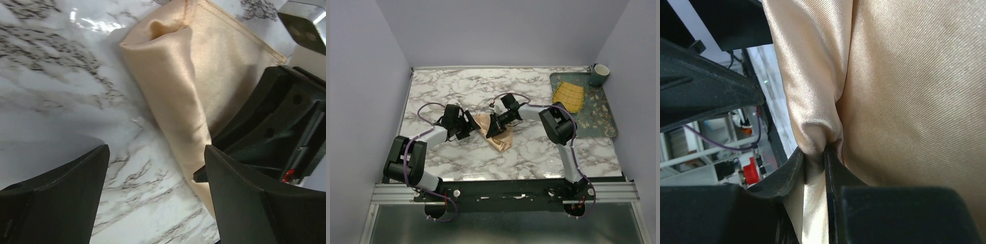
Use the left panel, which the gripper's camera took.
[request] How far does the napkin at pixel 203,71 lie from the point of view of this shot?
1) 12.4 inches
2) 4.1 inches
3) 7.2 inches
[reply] 3
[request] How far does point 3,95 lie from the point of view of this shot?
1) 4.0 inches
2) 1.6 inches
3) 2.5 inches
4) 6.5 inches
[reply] 1
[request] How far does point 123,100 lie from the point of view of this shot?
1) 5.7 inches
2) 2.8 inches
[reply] 1
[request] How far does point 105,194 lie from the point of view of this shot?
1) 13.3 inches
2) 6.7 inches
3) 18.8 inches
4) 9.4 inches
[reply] 2
